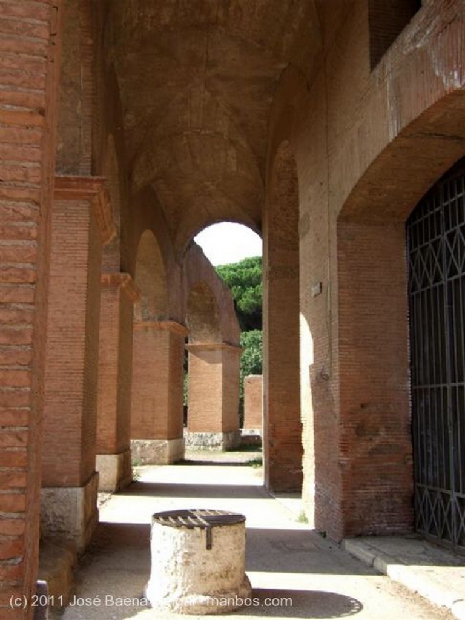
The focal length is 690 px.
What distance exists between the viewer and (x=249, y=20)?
37.2 ft

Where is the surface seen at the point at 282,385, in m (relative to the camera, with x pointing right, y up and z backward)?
(1.00, -1.51, -13.78)

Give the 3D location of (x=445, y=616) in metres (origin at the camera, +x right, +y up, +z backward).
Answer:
(1.70, -2.43, -5.47)

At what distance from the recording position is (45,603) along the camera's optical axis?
317 cm

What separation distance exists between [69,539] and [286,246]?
8.16 meters

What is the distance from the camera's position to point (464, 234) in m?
7.35

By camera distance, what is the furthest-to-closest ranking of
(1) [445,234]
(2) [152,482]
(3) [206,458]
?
(3) [206,458] > (2) [152,482] > (1) [445,234]

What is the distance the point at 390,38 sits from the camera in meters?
7.98

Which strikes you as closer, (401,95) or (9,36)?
(9,36)

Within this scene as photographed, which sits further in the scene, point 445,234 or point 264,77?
point 264,77

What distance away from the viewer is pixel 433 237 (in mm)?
8070

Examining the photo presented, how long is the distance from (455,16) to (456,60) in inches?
15.4

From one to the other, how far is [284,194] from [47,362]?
7.12m

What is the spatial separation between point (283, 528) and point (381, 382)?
8.72 ft

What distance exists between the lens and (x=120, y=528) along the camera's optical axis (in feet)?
31.2

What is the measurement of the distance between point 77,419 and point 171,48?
7.16 metres

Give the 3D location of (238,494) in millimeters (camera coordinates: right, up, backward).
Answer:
(111, -3577, -13305)

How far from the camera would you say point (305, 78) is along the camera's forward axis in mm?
10914

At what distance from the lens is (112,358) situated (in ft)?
44.1

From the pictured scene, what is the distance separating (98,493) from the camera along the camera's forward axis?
42.4 feet

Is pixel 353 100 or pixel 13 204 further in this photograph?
pixel 353 100

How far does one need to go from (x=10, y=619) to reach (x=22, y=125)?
2167 mm

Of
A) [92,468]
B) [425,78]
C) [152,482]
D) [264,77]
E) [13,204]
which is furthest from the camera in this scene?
[152,482]
